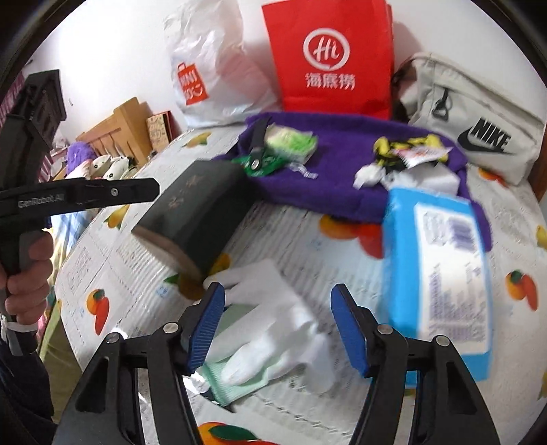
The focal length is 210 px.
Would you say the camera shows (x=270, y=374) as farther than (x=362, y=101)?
No

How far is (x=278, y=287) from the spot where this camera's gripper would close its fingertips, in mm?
42

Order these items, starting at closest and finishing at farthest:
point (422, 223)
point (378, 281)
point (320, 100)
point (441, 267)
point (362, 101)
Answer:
point (441, 267) < point (422, 223) < point (378, 281) < point (362, 101) < point (320, 100)

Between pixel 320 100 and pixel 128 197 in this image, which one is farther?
pixel 320 100

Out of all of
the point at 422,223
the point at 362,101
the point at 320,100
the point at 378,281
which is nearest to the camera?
the point at 422,223

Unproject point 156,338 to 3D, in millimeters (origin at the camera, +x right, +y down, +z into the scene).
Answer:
(-47, 41, 64)

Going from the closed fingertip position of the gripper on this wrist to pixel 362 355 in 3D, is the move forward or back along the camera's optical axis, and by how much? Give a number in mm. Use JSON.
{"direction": "back", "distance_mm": 64}

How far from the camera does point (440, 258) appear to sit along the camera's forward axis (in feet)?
0.368

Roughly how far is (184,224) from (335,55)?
0.362 meters

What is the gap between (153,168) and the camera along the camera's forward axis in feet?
1.254

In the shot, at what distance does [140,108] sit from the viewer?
2.173 ft

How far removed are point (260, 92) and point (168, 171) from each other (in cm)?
25.2

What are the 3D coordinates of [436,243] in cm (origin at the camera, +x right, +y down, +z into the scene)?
(11.3, 0.8, 11.9)

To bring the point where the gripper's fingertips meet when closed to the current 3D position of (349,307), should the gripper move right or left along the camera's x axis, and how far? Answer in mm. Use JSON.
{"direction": "right", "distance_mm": 32}

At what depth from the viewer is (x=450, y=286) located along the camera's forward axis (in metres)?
0.099

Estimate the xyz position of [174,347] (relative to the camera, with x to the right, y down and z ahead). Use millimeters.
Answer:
(-39, 43, 64)

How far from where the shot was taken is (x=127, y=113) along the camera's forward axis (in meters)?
0.615

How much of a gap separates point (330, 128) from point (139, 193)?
318 mm

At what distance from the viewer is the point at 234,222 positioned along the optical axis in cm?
22.4

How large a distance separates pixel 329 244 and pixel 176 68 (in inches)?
18.55

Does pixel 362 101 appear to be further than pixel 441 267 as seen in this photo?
Yes

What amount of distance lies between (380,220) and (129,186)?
224 mm

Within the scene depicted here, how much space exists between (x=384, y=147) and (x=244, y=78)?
30.8 cm

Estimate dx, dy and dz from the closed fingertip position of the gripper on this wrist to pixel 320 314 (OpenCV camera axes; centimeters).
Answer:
(3.5, 3.2, 3.5)

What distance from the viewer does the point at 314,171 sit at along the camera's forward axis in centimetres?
26.8

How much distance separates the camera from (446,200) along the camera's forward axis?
139 millimetres

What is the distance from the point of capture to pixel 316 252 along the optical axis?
0.202 m
